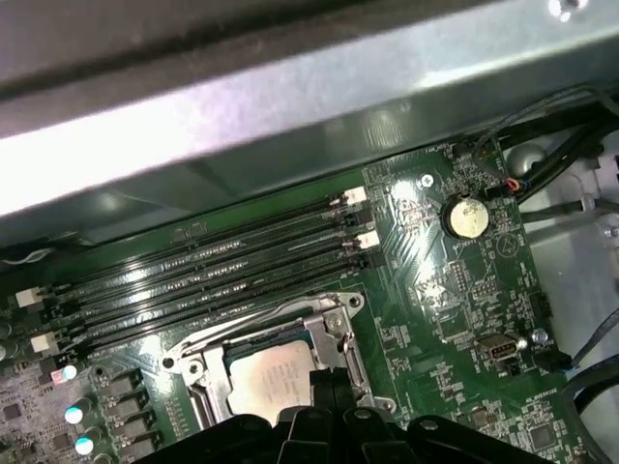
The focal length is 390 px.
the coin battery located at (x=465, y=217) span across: 2 cm
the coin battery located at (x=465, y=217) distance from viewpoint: 19 cm
